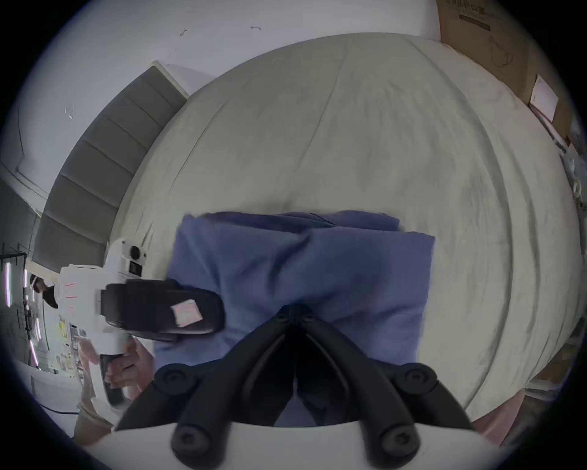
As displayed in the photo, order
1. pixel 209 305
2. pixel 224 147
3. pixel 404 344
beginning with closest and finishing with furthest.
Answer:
pixel 404 344 → pixel 209 305 → pixel 224 147

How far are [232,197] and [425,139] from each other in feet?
0.741

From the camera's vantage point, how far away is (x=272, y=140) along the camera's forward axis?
0.662ft

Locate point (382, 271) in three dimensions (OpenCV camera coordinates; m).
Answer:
(0.059, 0.024, 0.104)

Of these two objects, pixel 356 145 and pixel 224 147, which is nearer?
pixel 356 145

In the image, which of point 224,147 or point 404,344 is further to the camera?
point 224,147

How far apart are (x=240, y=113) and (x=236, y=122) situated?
3.1 centimetres

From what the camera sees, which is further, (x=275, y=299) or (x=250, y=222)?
(x=250, y=222)

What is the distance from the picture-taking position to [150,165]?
406 millimetres

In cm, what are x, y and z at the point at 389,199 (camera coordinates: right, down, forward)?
(8.0, -3.0, 12.8)

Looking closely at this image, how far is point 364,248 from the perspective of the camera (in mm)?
111

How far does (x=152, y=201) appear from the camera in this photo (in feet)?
0.949

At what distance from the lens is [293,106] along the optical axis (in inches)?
8.61

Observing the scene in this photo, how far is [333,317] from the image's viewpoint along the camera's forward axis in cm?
11.2

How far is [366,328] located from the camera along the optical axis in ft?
0.335

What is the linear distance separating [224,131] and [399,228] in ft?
1.023

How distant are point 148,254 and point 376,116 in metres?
0.396

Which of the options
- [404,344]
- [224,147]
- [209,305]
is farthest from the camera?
[224,147]

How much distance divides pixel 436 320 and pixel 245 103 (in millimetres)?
440

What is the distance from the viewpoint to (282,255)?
0.428 feet

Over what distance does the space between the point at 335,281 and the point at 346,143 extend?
138 mm

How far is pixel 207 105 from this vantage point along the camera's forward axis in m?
0.397

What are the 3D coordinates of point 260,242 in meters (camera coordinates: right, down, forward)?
(-0.026, 0.005, 0.136)
